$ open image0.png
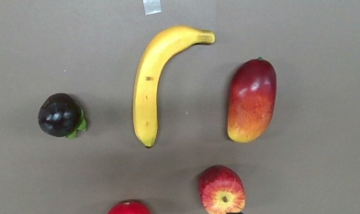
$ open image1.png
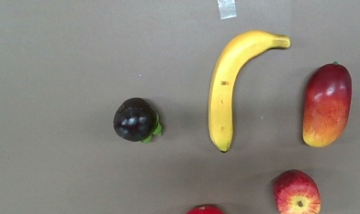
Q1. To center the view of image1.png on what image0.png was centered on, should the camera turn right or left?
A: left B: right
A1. B

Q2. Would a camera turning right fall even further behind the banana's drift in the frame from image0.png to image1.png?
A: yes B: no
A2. B

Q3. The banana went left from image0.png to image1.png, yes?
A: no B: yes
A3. A

